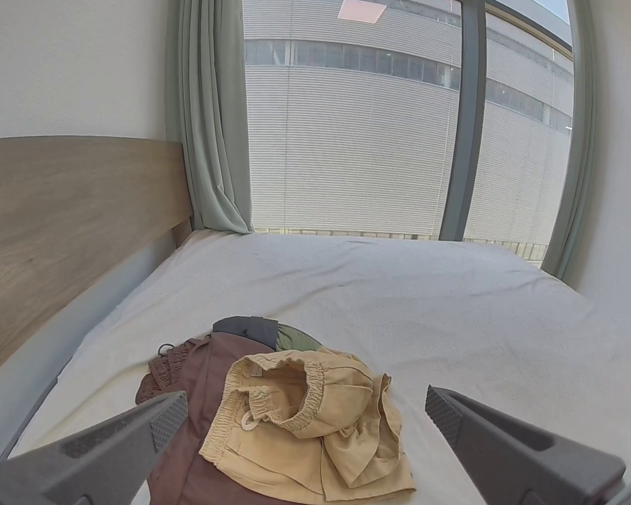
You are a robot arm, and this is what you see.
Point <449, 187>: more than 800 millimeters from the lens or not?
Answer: Yep.
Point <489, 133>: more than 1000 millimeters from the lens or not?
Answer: Yep.
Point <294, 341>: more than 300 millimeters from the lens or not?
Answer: Yep.
